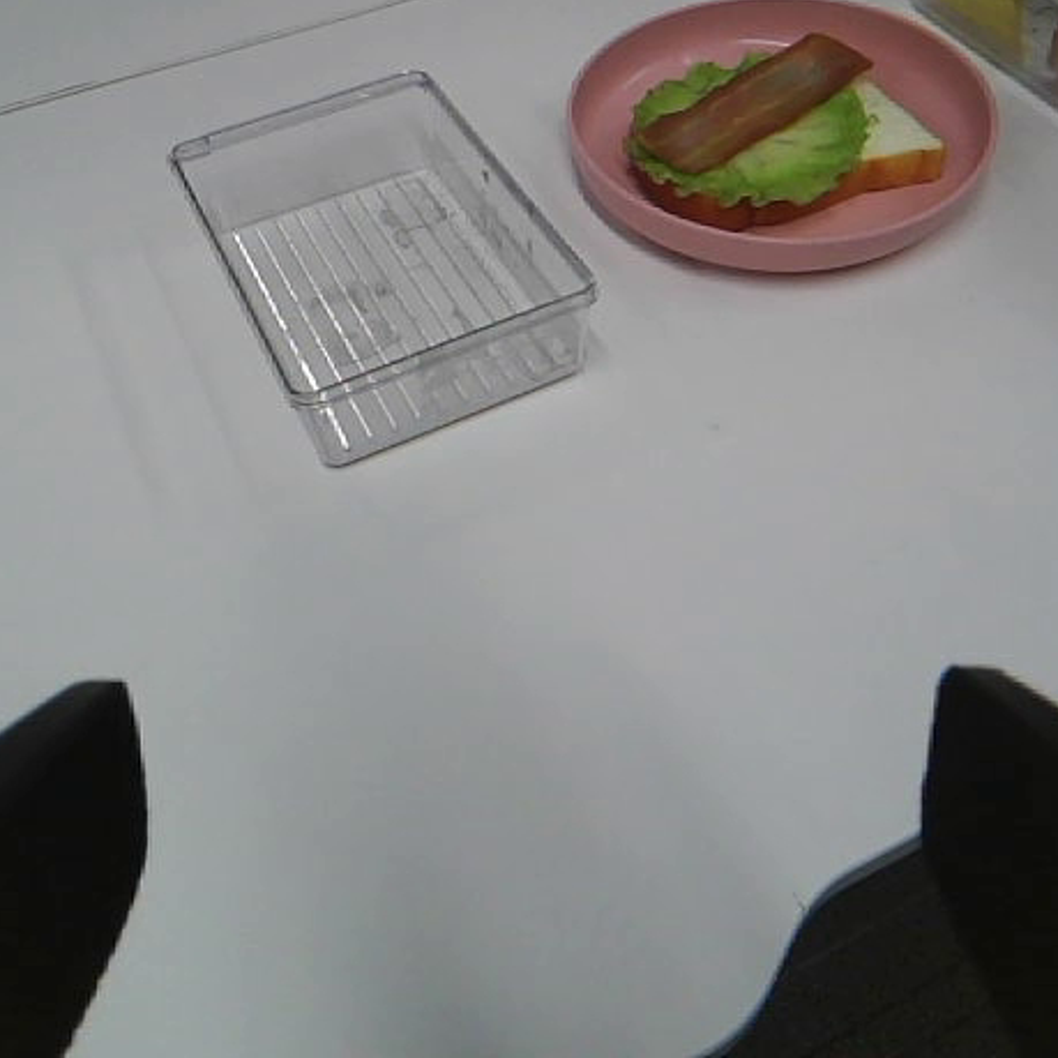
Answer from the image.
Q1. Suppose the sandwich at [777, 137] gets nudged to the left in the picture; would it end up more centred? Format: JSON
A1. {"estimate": "yes"}

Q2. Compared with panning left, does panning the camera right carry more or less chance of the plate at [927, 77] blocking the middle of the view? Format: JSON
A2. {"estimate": "more"}

